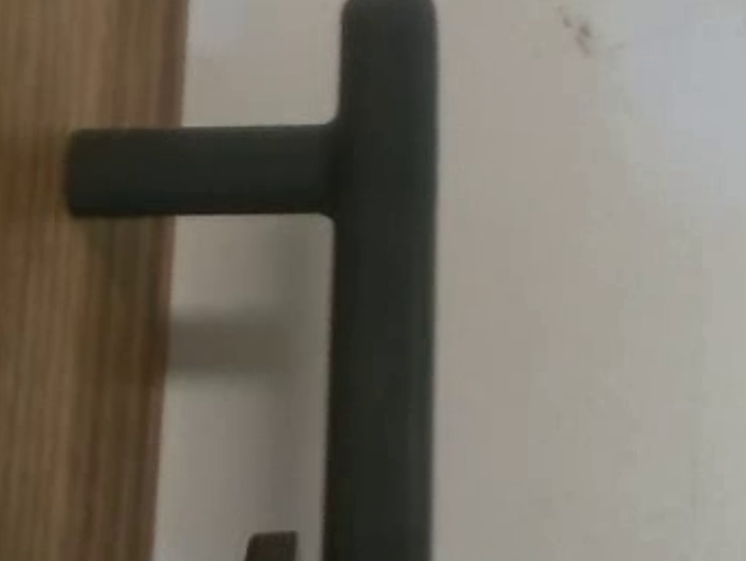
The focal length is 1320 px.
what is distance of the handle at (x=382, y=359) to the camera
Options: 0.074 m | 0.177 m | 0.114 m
0.177 m
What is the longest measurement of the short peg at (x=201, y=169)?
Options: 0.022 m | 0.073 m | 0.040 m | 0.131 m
0.040 m
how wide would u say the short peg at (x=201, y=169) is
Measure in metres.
0.013 m
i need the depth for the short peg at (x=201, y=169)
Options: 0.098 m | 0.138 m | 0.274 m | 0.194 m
0.194 m
